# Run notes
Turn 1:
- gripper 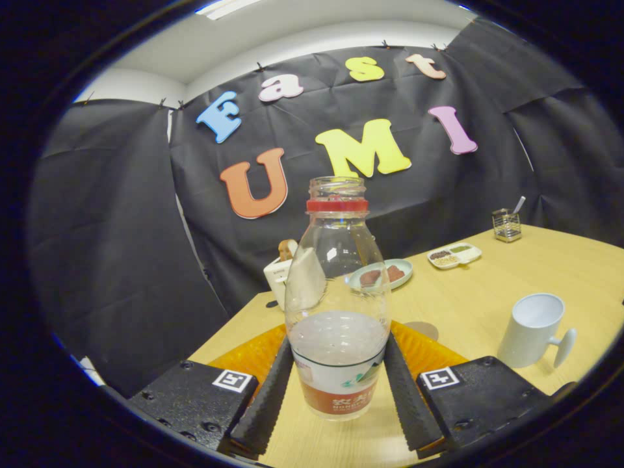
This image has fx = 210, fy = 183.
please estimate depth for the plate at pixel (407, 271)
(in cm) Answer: 60.2
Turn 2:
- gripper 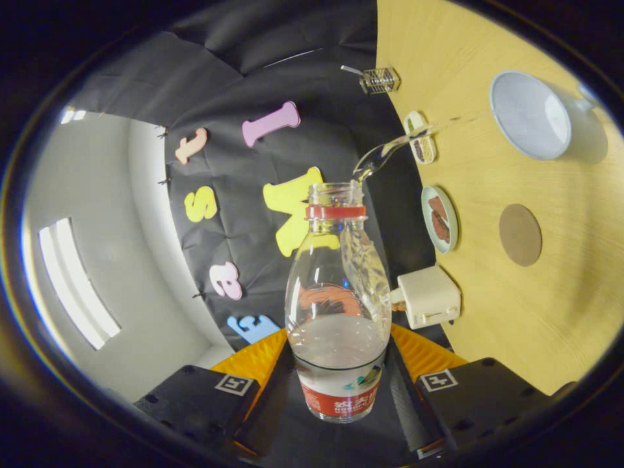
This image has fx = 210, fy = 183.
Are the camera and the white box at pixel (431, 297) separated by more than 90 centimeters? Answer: No.
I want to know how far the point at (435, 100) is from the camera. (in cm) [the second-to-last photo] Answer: 71.2
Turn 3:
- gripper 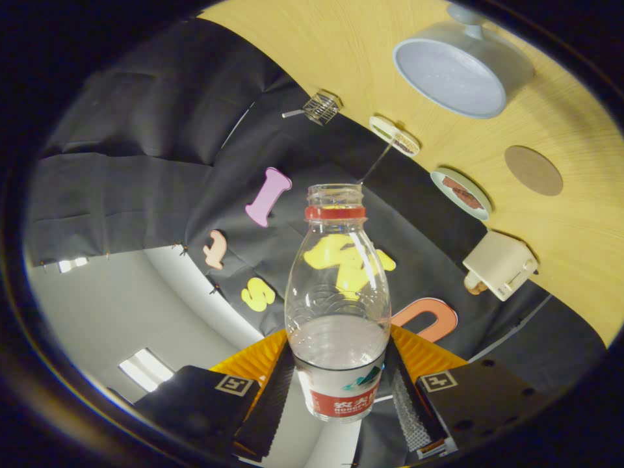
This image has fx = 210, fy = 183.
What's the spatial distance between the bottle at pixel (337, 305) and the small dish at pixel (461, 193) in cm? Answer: 58.1
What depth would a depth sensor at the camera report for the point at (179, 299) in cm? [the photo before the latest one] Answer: 136.3
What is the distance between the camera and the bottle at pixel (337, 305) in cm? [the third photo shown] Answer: 9.7
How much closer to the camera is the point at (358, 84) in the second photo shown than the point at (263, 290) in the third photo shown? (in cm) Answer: 52.5
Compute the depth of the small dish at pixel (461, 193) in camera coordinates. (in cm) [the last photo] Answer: 48.0
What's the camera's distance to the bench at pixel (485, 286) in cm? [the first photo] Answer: 34.9
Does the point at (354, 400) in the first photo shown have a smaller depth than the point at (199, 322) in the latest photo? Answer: Yes.
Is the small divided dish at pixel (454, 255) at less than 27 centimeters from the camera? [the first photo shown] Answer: No.
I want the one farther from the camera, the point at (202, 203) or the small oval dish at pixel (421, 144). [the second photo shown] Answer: point at (202, 203)
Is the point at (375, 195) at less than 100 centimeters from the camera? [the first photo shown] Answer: Yes.
